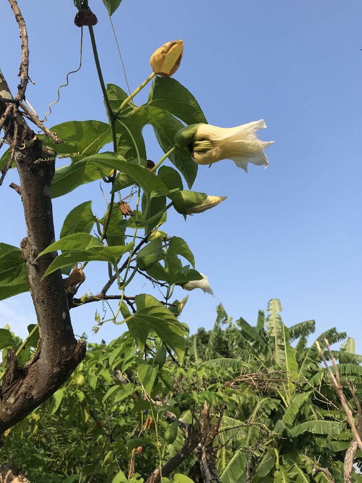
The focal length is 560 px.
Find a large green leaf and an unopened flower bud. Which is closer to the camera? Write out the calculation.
Large green leaf: at (128, 169), depth ≈ 42.0 cm
Unopened flower bud: at (194, 201), depth ≈ 47.6 cm
Comparison: 42.0 < 47.6
Answer: large green leaf
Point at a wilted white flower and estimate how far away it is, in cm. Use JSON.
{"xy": [225, 143], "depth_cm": 45.9}
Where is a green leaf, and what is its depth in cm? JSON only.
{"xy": [161, 133], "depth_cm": 50.4}
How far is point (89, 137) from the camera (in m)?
0.54
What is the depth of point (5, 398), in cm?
51.5
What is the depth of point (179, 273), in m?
0.59
